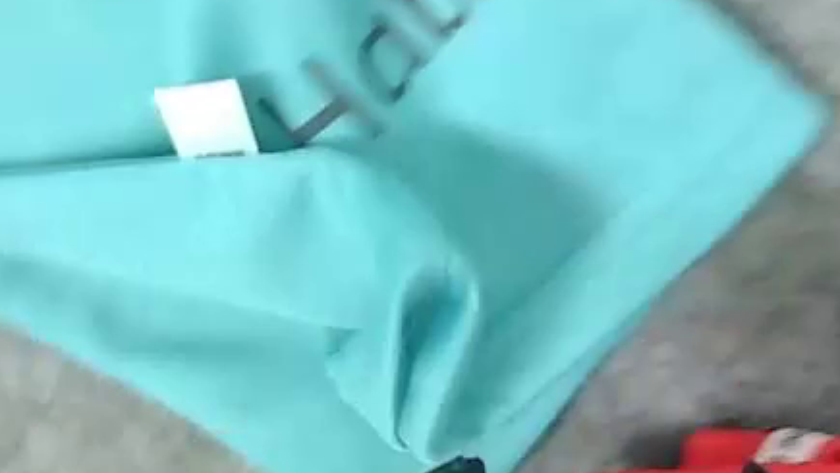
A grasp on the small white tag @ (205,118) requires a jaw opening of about 1.6 centimeters.
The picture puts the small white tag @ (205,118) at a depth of 16.4 centimeters.
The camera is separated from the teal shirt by 17.4 centimeters.
